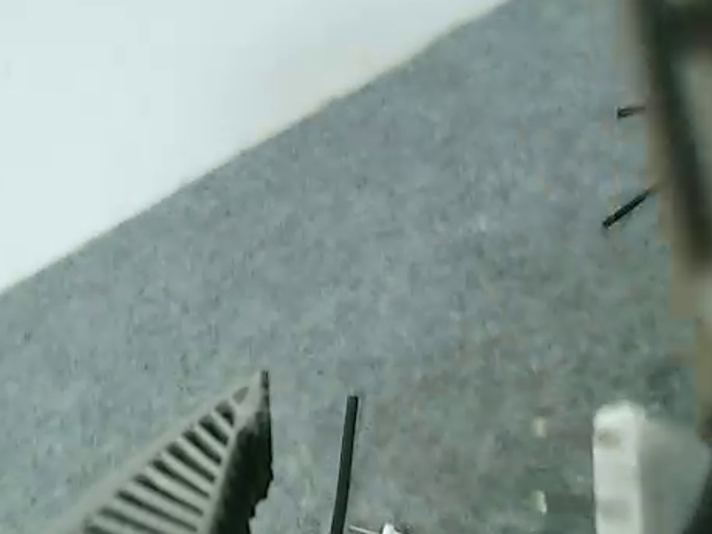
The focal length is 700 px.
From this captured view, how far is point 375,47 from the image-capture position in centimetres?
50.1

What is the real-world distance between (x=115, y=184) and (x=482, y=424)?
0.286 m

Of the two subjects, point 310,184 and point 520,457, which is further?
point 310,184

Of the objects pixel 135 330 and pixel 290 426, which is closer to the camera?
pixel 290 426

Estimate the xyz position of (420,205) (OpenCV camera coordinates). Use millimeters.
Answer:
(39, -38, 426)

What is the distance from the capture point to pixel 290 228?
1.436 feet

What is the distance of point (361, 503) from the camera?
0.320 metres

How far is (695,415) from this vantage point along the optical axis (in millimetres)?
309

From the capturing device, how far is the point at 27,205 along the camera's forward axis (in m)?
0.441

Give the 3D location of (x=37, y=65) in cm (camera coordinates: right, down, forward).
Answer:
(-18.0, -11.4, 39.4)

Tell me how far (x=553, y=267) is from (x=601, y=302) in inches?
1.28

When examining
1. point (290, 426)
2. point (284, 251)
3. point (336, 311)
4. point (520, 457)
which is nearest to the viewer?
point (520, 457)

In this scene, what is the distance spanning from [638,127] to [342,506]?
0.282 meters

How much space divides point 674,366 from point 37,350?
13.94 inches

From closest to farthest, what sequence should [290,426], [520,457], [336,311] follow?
[520,457] → [290,426] → [336,311]

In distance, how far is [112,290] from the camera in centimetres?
44.0

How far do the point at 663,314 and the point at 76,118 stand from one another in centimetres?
34.8

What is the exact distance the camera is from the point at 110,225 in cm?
47.8

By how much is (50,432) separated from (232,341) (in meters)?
0.111

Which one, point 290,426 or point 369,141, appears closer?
point 290,426

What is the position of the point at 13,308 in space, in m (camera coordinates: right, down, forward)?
(-0.222, 0.027, 0.452)

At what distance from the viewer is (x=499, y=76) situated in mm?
482

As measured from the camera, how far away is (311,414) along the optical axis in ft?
1.161
